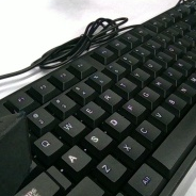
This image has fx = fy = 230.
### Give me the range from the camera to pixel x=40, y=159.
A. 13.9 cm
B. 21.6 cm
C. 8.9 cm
A

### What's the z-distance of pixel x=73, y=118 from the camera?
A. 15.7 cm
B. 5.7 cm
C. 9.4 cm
A

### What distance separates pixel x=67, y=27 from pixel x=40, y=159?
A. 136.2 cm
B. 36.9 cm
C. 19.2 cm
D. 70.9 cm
C

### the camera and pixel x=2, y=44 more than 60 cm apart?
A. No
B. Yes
A

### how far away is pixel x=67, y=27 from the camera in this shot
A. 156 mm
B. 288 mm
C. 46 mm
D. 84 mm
B

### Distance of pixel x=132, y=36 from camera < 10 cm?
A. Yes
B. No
B

